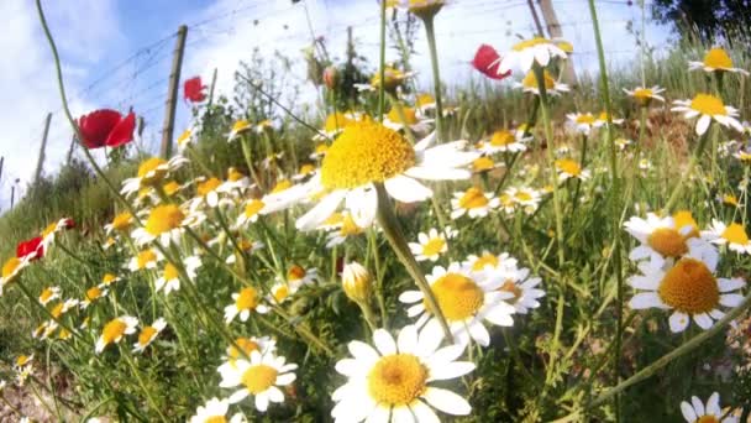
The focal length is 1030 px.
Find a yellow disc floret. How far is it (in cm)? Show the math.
Location: (366, 156)
Opposite edges: (321, 170), (409, 144)
Apparent size = √((409 - 321)² + (170 - 144)²) = 92 px
Physical size ≈ 1.4 cm
Depth = focal length · physical size / apparent size = 1030 · 1.4 / 92 = 15.7 cm
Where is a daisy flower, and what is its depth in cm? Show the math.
Location: (379, 166)
Opposite edges: (309, 191), (476, 153)
Apparent size = √((476 - 309)² + (191 - 153)²) = 171 px
Physical size ≈ 2.7 cm
Depth = focal length · physical size / apparent size = 1030 · 2.7 / 171 = 16.3 cm
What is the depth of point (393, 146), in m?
0.162
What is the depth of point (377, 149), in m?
0.161
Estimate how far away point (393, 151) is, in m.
0.161
